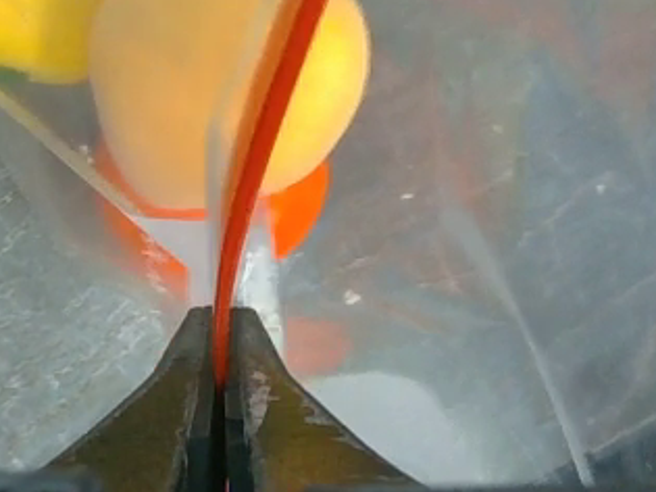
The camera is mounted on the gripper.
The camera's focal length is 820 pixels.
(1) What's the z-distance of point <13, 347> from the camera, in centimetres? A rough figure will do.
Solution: 32 centimetres
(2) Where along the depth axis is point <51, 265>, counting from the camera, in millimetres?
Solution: 317 millimetres
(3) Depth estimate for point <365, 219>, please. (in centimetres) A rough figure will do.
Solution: 38 centimetres
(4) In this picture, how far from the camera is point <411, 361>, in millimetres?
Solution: 416 millimetres
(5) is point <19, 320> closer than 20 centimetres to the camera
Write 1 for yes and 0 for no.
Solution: 0
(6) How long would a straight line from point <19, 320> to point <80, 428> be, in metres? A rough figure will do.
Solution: 0.06 metres
